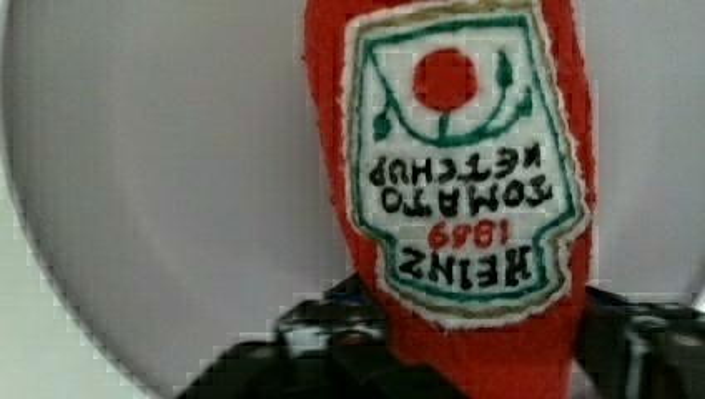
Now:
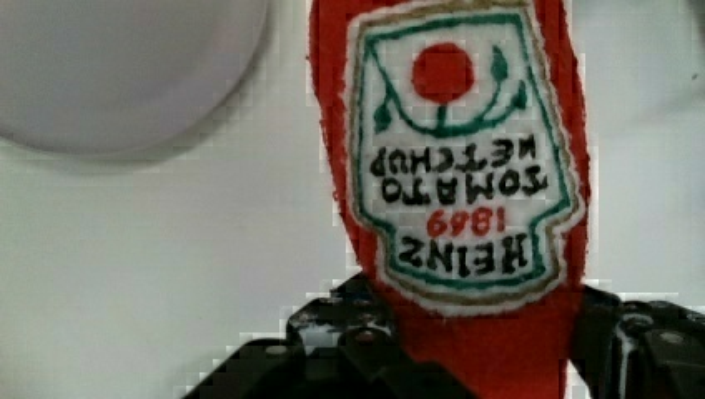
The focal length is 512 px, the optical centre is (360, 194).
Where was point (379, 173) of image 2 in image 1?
moved
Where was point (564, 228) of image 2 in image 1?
moved
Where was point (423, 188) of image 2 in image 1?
moved
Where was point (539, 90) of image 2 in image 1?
moved
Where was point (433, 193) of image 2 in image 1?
moved
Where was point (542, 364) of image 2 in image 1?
moved
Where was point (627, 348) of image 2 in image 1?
on the gripper
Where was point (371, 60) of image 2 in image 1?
moved
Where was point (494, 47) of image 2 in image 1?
moved
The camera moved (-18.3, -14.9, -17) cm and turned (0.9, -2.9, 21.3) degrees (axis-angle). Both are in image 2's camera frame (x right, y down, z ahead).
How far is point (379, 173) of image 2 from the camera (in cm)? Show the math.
In image 1: it moved, so can't triangulate
Depth by eye: about 13.7 cm
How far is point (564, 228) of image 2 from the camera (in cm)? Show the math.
In image 1: it moved, so can't triangulate
Depth by eye: about 13.6 cm
